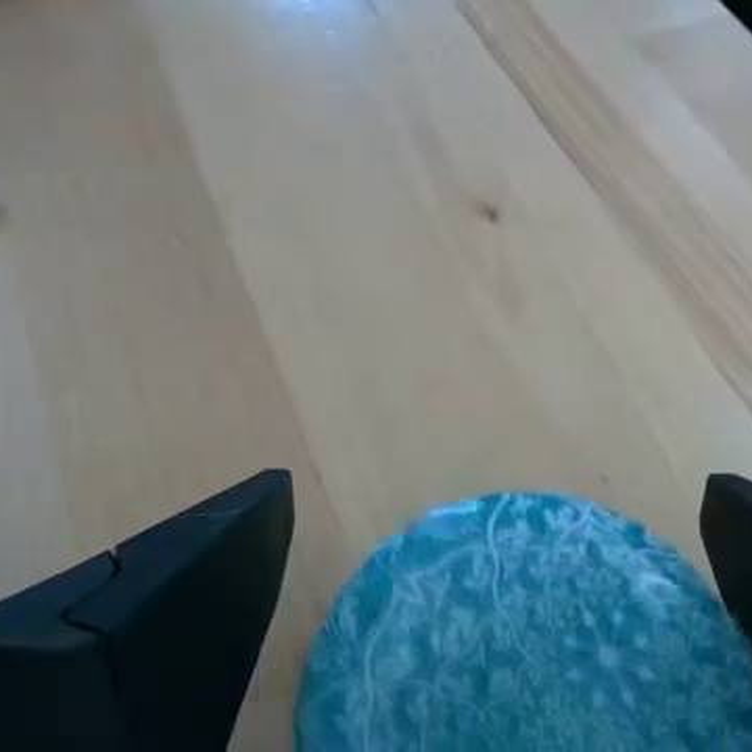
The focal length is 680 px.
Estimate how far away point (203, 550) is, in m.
0.076
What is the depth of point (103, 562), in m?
0.072
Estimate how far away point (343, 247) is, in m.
0.170
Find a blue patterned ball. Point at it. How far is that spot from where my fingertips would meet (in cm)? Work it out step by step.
Where the fingertips would meet: at (495, 501), depth: about 11.0 cm
Blue patterned ball: at (525, 625), depth: about 9.5 cm
Ahead = object depth - fingertip depth = 9.5 - 11.0 = -1.5 cm
Right of the fingertips: about 0.3 cm
Down from the fingertips: about 1.5 cm
Straight-line distance = sqrt(ahead^2 + right^2 + down^2) = sqrt((-1.5)^2 + 0.3^2 + 1.5^2) = 2.1 cm
